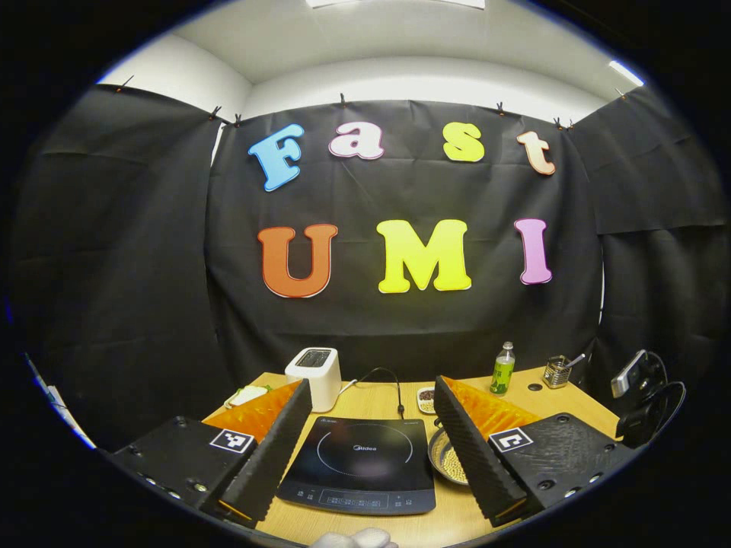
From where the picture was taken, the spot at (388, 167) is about 32.4 in away.
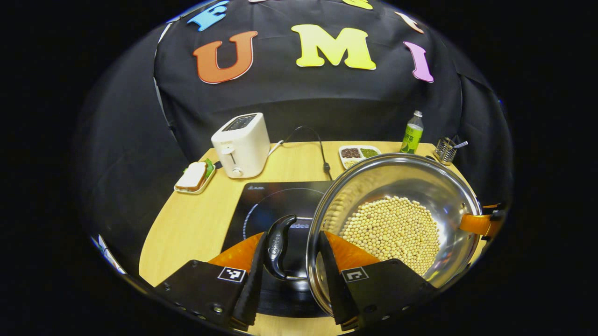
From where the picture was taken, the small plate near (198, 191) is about 13.9 in away.
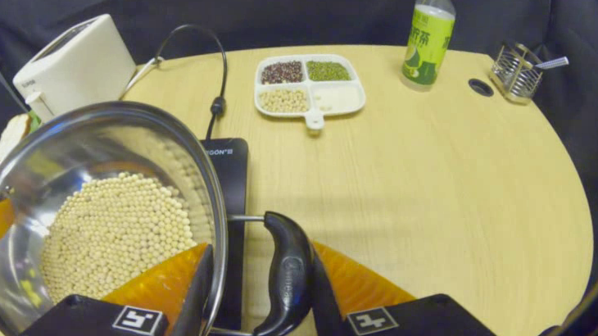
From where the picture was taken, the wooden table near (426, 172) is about 11.6 in away.
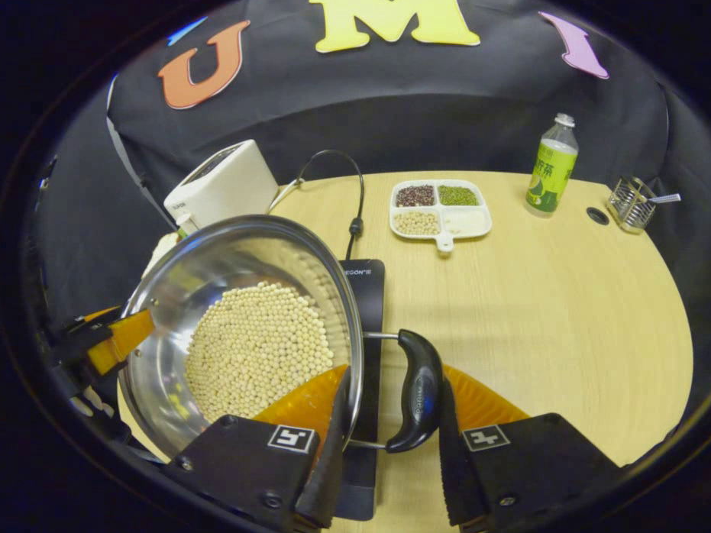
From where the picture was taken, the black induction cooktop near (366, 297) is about 9.4 in away.
